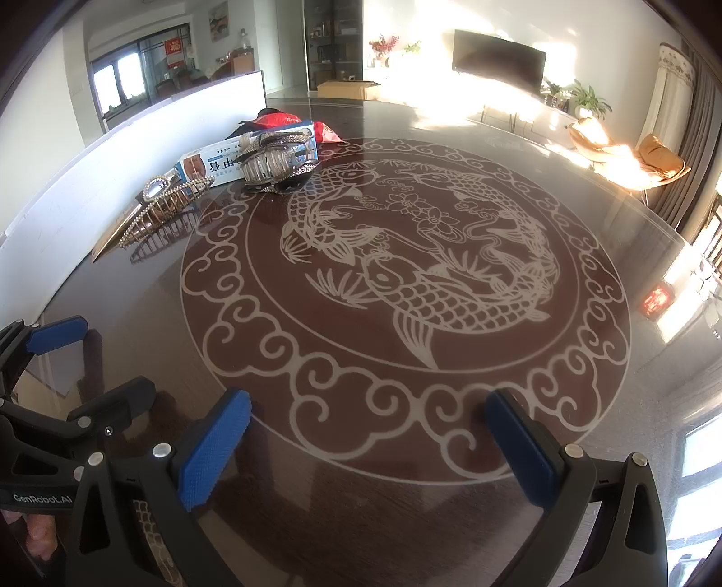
<question>Which sits further from the lens, the blue-white box or the point at (x=398, y=530)? Reply in plain English.</question>
<answer>Of the point at (x=398, y=530) and the blue-white box, the one with the larger depth is the blue-white box.</answer>
